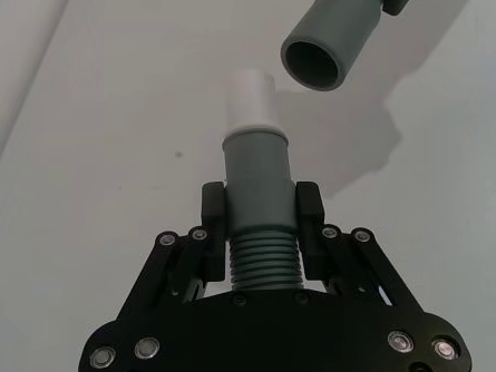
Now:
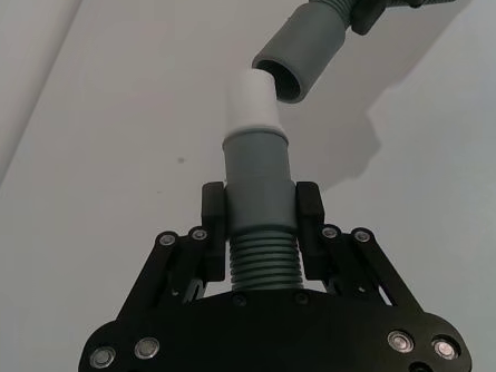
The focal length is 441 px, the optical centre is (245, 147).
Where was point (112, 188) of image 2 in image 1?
[114, 187]
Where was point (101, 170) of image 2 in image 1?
[103, 169]
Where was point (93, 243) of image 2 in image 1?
[95, 245]
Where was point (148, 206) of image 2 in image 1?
[153, 205]
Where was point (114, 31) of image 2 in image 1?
[113, 25]
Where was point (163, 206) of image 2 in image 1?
[168, 205]
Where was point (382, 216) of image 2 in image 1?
[400, 213]
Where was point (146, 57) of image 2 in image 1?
[147, 51]
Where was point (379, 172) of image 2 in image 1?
[395, 166]
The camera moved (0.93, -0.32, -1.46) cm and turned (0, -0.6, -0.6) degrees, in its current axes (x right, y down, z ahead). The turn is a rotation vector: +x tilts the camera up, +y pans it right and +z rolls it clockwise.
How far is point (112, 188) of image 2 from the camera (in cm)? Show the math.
Match in image 1: (114, 187)
Lens distortion: small
With the camera's turn undone = (114, 187) rotated by (0, 0.6, 0.6) degrees = (119, 186)
Shift in x = 119 - 112 = 7 px, too small to triangulate
Depth by eye ≈ 34.1 cm
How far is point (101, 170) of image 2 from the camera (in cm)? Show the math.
Match in image 1: (103, 169)
Lens distortion: small
With the camera's turn undone = (103, 169) rotated by (0, 0.6, 0.6) degrees = (108, 167)
Shift in x = 108 - 101 = 7 px, too small to triangulate
Depth by eye ≈ 35.3 cm
